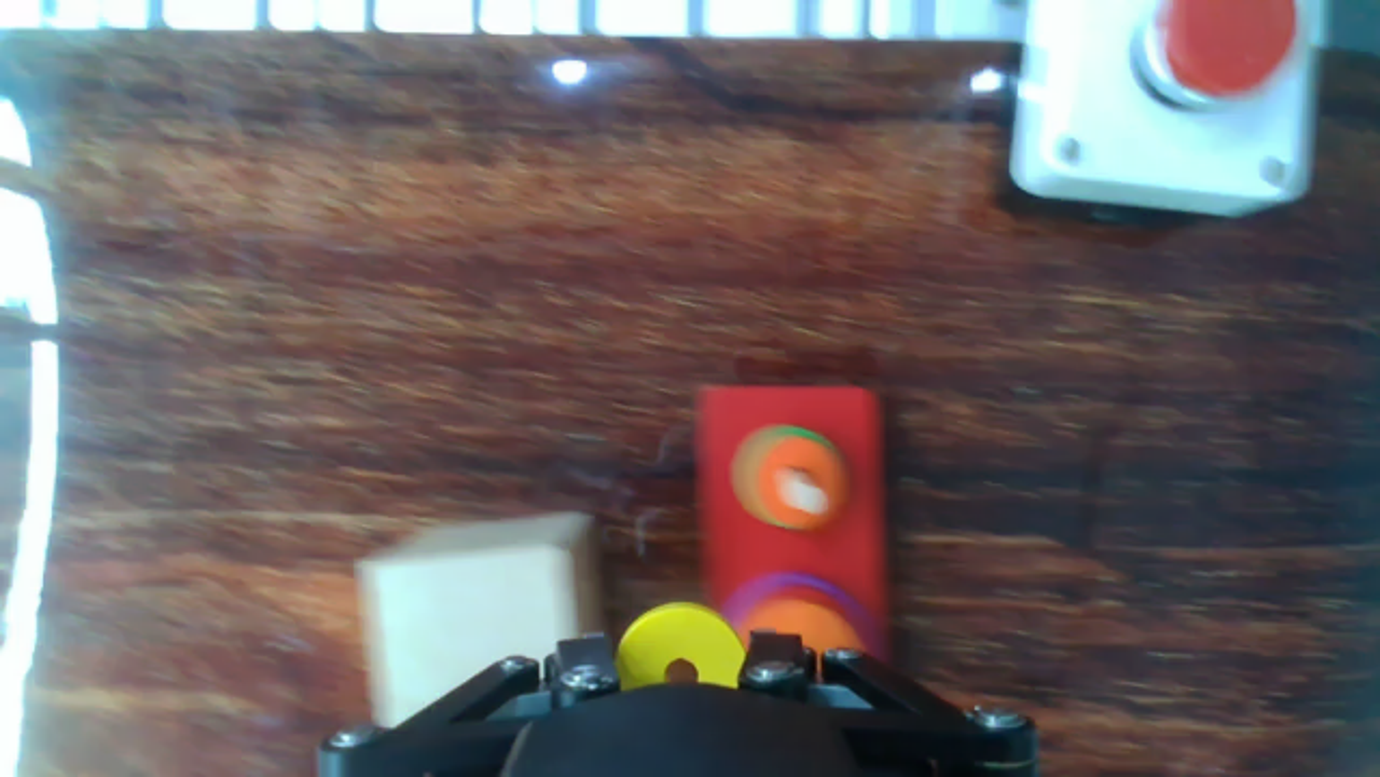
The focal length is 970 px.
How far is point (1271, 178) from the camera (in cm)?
27.5
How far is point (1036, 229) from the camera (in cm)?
34.5
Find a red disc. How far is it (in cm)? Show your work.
Location: (1230, 35)
Opposite edges: (1165, 48), (1290, 48)
Size in pixels = 1290 − 1165 = 125 px
Real size ≈ 3.1 cm
Distance = focal length × real size / size in pixels = 970 × 3.1 / 125 = 24.1 cm
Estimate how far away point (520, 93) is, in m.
0.351
